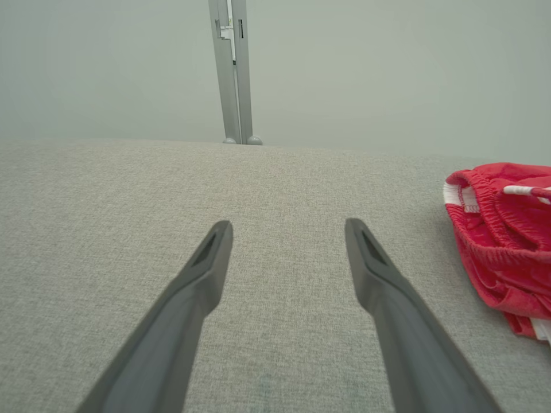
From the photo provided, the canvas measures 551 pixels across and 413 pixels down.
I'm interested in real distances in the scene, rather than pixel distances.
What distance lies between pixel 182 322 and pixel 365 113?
2.265 ft

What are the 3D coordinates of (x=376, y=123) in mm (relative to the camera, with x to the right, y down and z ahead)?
(244, -199, 677)

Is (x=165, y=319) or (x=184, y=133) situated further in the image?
(x=184, y=133)

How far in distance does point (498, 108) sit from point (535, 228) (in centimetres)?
58.2

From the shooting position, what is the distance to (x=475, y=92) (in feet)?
1.988

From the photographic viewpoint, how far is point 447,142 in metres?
0.678

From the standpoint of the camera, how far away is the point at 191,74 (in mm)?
655

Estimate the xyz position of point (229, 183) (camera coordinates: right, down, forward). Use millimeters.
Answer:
(-50, -25, 314)

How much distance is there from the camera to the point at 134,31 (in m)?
0.609

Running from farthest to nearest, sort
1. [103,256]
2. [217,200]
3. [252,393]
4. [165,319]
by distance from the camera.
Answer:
[217,200]
[103,256]
[252,393]
[165,319]

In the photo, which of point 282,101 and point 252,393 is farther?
point 282,101

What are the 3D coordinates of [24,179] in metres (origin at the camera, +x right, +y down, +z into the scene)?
(-0.295, -0.032, 0.330)

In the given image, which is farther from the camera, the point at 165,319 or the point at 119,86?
the point at 119,86

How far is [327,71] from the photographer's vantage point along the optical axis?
62.5 cm

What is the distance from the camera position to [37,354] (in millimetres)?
169

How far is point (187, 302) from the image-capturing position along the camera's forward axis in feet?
0.243

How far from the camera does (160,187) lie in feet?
1.009

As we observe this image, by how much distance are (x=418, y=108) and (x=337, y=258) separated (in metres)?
0.569

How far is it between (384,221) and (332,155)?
0.161 meters

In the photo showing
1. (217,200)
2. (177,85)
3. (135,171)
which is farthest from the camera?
(177,85)

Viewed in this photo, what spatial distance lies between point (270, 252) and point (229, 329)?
6.9 centimetres

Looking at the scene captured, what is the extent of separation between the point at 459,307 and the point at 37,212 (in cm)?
37.6

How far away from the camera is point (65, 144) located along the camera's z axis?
430 millimetres
